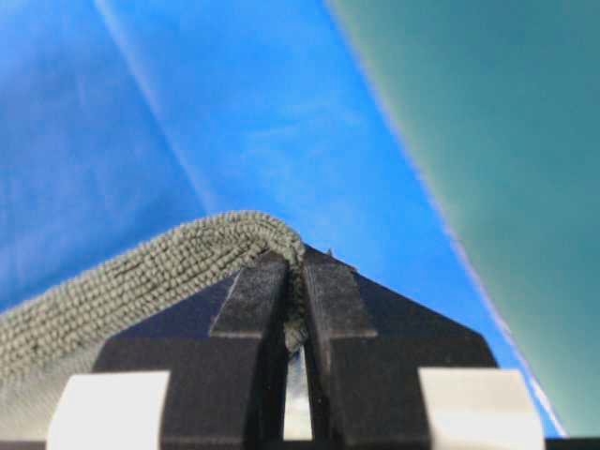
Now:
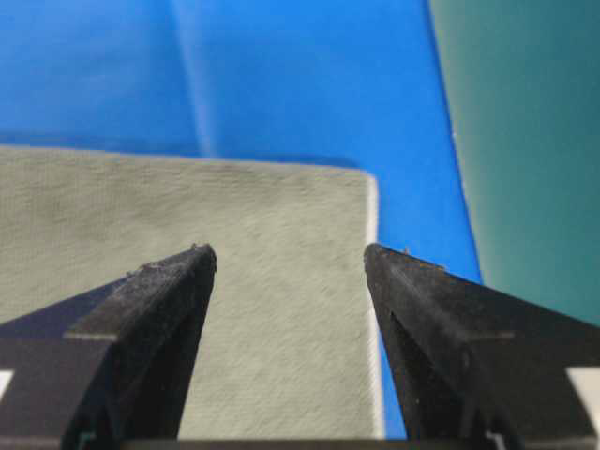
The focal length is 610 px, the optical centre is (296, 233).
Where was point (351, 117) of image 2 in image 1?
out of view
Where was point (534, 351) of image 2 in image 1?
on the gripper
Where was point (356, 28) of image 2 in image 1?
out of view
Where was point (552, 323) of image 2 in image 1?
on the gripper
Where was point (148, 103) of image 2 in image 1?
out of view
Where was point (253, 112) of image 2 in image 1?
out of view
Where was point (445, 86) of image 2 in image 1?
out of view
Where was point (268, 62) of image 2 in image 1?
out of view
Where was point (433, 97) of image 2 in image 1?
out of view
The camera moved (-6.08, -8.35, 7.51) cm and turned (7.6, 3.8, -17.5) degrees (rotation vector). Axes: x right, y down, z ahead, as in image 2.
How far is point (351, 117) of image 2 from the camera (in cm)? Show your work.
In image 1: out of view, so can't triangulate
Depth ≈ 31.5 cm
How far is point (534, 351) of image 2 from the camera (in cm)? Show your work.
In image 1: it moves with the camera, so can't triangulate
Depth ≈ 8.2 cm
